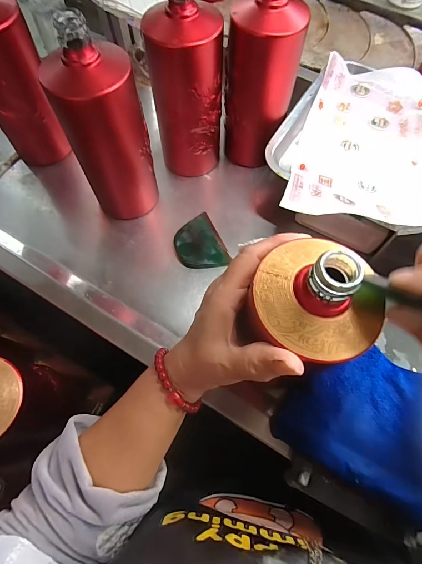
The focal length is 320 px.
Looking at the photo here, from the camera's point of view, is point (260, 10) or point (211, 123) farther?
point (211, 123)

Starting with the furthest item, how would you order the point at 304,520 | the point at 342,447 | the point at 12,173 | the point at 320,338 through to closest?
the point at 12,173 → the point at 304,520 → the point at 342,447 → the point at 320,338

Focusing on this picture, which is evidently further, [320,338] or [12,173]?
[12,173]

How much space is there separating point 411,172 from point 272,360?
361 mm

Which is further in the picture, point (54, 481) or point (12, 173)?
point (12, 173)

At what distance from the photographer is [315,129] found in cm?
42.5

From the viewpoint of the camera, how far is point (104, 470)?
0.25m

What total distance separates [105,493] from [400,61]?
70.5 centimetres

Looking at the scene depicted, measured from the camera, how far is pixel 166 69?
1.123 ft

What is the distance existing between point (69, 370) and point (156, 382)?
29.4 centimetres

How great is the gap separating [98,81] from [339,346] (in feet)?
0.99

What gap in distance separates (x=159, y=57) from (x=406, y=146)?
330mm

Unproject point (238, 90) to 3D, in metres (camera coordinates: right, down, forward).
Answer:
(0.032, -0.223, 0.370)

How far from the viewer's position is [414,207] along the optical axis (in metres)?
0.37

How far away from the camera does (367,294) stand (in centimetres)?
17.8

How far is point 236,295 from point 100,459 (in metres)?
0.17

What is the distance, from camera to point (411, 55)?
52.1cm

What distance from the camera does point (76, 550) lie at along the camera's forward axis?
0.788 ft

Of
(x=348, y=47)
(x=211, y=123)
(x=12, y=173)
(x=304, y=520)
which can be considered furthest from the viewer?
(x=348, y=47)

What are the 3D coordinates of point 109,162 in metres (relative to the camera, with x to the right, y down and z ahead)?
(-0.115, -0.135, 0.360)

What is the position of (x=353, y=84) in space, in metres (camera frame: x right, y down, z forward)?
(0.205, -0.284, 0.457)

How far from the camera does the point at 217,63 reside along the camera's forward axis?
340 millimetres

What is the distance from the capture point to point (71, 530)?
238 millimetres
